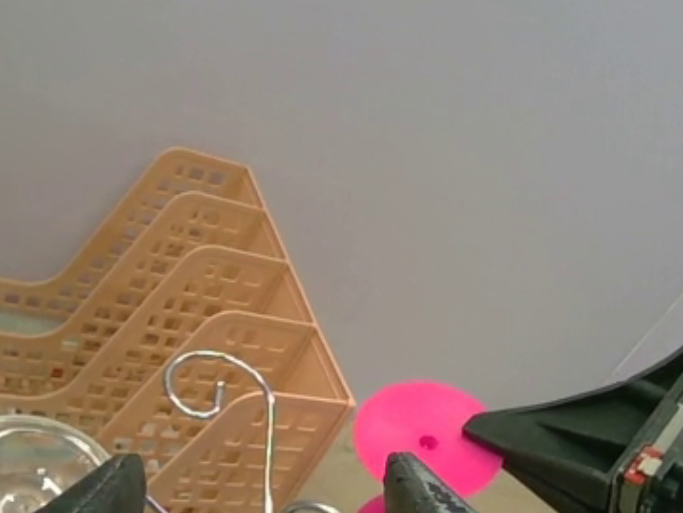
What's the camera's distance to the spot at pixel (x=508, y=328) (cm)? Number only. Answer: 96.3
Checking: how far is the spot at pixel (x=359, y=143) from the spot at pixel (x=329, y=100) (cm)? Number only. Answer: 5.8
Report the depth difference of the spot at pixel (x=329, y=100) with respect to the spot at pixel (x=584, y=405). I need it in cm. Number only. Answer: 37.2
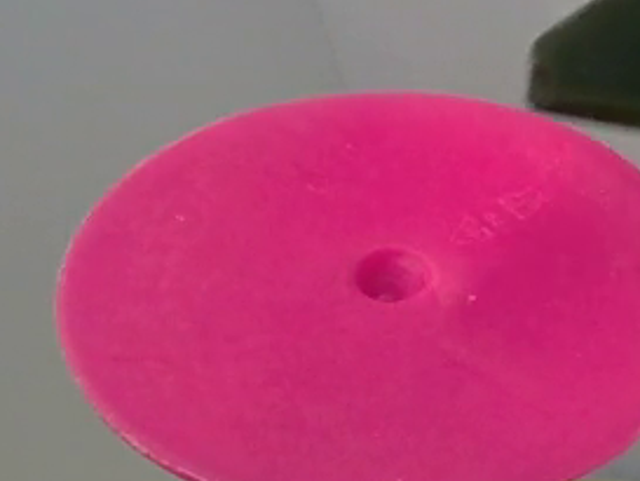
What's the camera's distance to the spot at pixel (x=1, y=50) (cm)? Number only. Answer: 65.7
Checking: how far is the spot at pixel (x=493, y=287) from the spot at pixel (x=444, y=308) (cm)? Number only. Answer: 0.7
